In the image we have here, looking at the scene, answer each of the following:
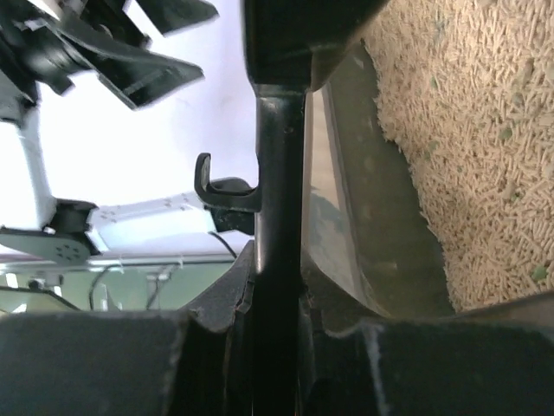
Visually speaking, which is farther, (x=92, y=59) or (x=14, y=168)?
(x=14, y=168)

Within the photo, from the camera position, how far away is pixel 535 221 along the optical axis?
0.500 feet

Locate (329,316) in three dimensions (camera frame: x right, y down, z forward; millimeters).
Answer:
(12, 26, 79)

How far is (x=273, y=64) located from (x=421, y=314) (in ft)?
0.610

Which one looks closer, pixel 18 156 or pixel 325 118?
pixel 325 118

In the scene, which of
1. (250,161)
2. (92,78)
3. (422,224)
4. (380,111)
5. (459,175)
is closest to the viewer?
(459,175)

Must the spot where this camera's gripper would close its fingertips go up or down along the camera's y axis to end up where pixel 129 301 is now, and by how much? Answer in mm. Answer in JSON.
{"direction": "down", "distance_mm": 235}

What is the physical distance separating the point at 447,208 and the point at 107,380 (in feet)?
0.734

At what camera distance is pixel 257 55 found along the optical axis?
2.93 inches

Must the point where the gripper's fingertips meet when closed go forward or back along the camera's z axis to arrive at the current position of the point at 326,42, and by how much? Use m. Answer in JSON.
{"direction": "back", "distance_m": 0.076}

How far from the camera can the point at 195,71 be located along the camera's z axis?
328 mm

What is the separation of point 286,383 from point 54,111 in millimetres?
854

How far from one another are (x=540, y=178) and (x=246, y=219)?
452mm

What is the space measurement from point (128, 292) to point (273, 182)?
93.5 cm

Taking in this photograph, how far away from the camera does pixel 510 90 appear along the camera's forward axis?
16.4 centimetres

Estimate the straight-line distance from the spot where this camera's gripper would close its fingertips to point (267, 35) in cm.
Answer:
9.5

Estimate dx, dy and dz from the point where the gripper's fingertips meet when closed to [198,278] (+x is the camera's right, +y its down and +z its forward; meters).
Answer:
(-0.225, 0.181, 0.795)

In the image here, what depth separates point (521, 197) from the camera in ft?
0.533

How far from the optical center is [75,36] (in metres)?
0.281

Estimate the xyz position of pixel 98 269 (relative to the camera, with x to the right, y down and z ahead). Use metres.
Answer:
(-0.464, 0.156, 0.858)

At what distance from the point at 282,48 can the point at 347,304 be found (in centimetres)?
6.3

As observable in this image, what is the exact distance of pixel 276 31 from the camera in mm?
70

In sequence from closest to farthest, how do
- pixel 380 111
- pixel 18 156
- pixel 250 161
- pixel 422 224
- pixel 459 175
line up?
pixel 459 175
pixel 422 224
pixel 380 111
pixel 18 156
pixel 250 161

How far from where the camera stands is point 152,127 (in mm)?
796

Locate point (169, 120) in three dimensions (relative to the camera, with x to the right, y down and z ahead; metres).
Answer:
(-0.262, -0.206, 0.799)

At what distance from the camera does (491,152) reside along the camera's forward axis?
0.606 feet

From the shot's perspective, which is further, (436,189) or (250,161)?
(250,161)
